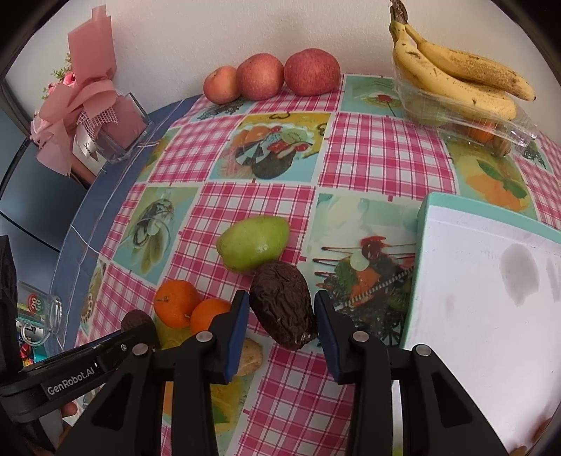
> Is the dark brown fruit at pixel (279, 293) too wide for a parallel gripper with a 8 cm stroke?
No.
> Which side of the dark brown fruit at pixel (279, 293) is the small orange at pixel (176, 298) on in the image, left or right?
Left.
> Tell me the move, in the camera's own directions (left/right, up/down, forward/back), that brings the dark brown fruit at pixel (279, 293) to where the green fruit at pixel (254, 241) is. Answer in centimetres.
Left: 1.6 cm, up: 2.9 cm, forward: 1.8 cm.
